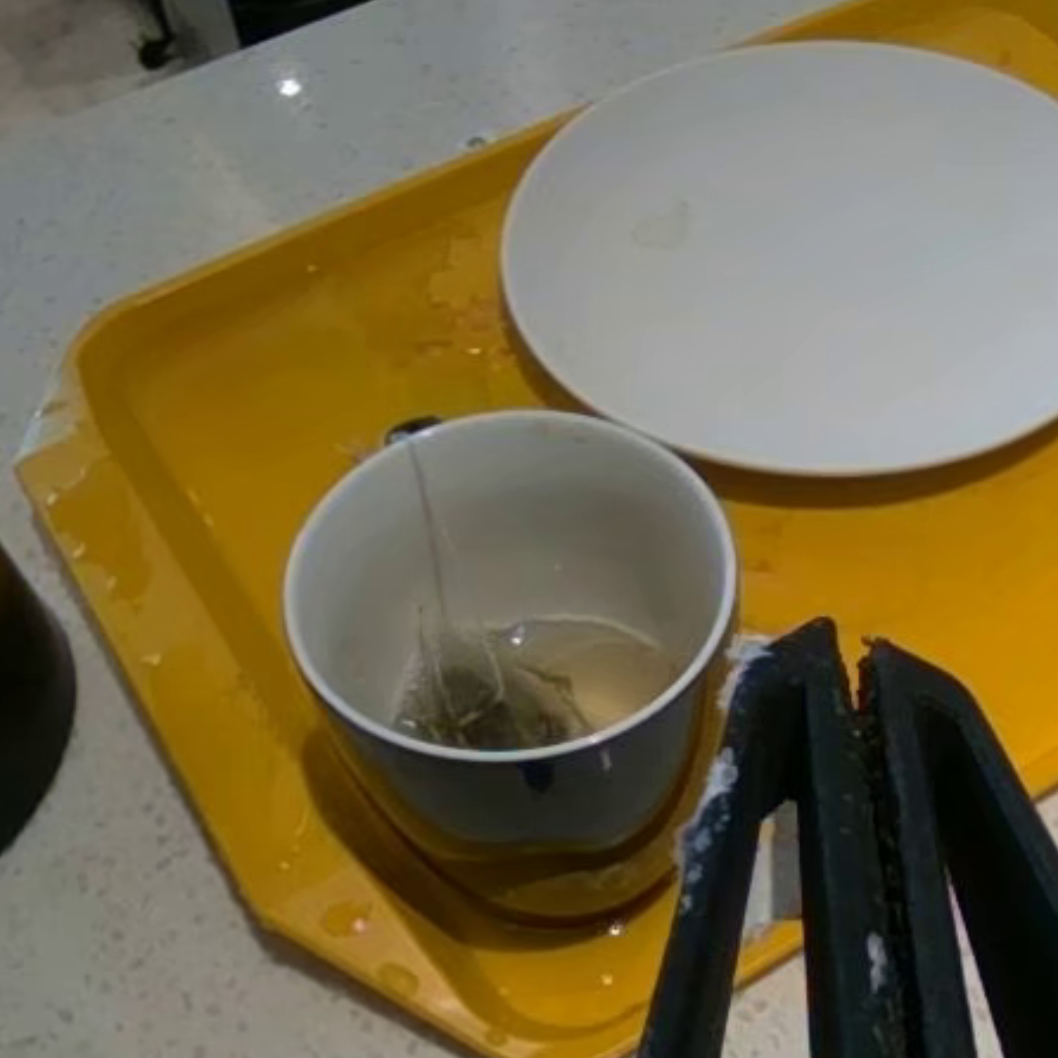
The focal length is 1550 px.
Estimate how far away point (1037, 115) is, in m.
0.514
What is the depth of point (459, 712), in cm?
36.3
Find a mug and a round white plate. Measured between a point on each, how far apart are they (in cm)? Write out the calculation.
Mug: pixel (575, 518), depth ~ 34.2 cm
Round white plate: pixel (829, 257), depth ~ 48.9 cm
Offset in the image plane ~ 12.2 cm
Depth offset = 48.9 - 34.2 = 14.7 cm
Straight-line distance = sqrt(offset in the image plane**2 + depth offset**2) = sqrt(12.2**2 + 14.7**2) = 19.1 cm
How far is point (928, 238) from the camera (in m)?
0.494
